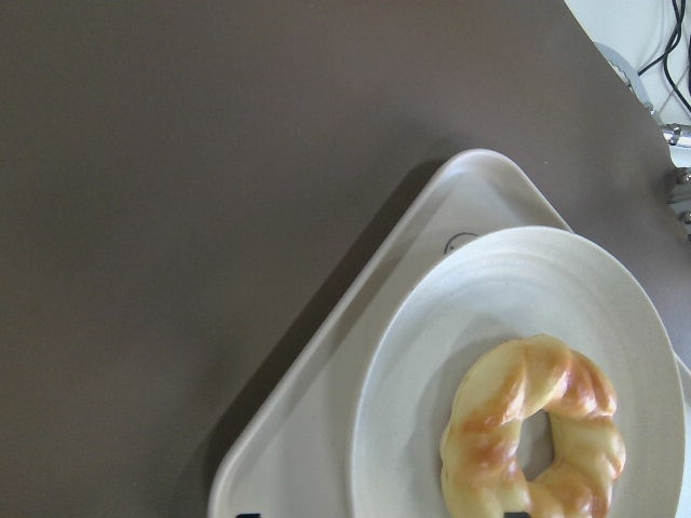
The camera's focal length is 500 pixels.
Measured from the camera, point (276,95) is 246 millimeters away.
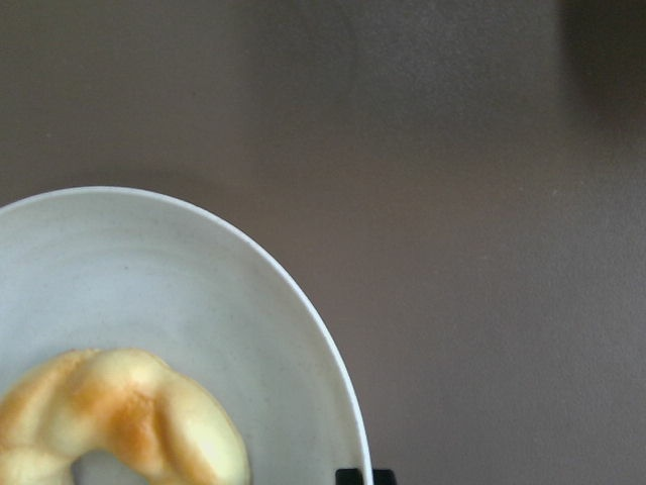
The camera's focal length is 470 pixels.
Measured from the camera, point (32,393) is 145 millimeters away.
